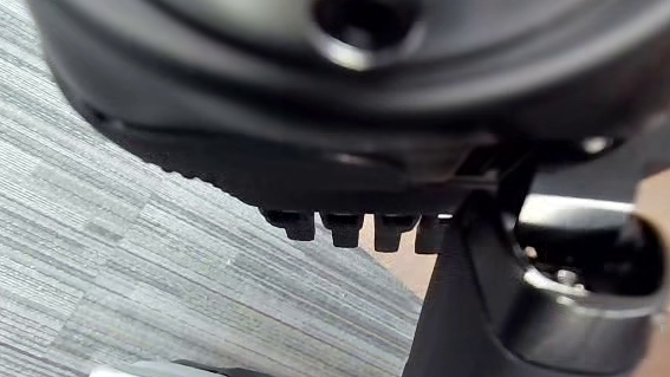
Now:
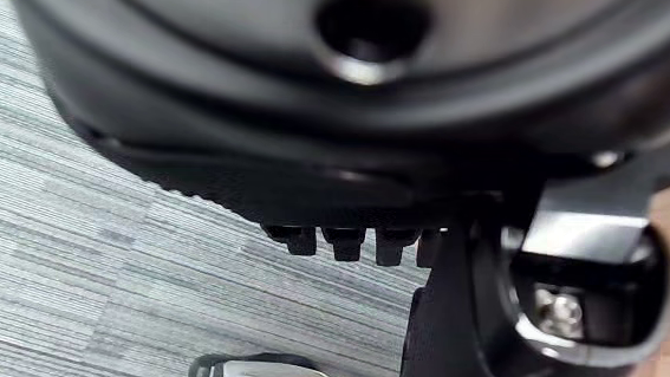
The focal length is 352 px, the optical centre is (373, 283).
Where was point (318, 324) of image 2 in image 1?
[298, 346]
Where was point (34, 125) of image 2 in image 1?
[35, 109]
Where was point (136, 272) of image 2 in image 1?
[119, 271]
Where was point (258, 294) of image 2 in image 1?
[242, 309]
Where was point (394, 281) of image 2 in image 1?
[376, 312]
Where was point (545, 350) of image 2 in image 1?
moved
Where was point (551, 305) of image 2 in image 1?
moved
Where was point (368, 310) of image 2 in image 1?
[349, 337]
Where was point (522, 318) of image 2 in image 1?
moved
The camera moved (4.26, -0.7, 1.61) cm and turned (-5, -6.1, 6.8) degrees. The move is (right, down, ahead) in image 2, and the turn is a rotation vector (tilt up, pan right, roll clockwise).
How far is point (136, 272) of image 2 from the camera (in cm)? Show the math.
In image 1: (119, 271)
Lens distortion: small
Without the rotation = (119, 271) rotated by (5, 6.1, -6.8) degrees = (170, 268)
Parallax in x = 170 - 136 = 34 px
Pixels from centre = 170 - 373 = -203 px
Depth = (focal length × move right - pixels from centre × move ahead) / parallax = (352 × 4.26 - (-203) × 1.61) / 34 = (1499.52 - (-326.83)) / 34 = 1826.35 / 34 = 53.7 cm
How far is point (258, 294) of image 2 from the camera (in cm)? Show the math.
In image 1: (242, 309)
Lens distortion: small
Without the rotation = (242, 309) rotated by (5, 6.1, -6.8) degrees = (286, 291)
Parallax in x = 286 - 258 = 28 px
Pixels from centre = 286 - 373 = -87 px
Depth = (focal length × move right - pixels from centre × move ahead) / parallax = (352 × 4.26 - (-87) × 1.61) / 28 = (1499.52 - (-140.07)) / 28 = 1639.59 / 28 = 58.6 cm
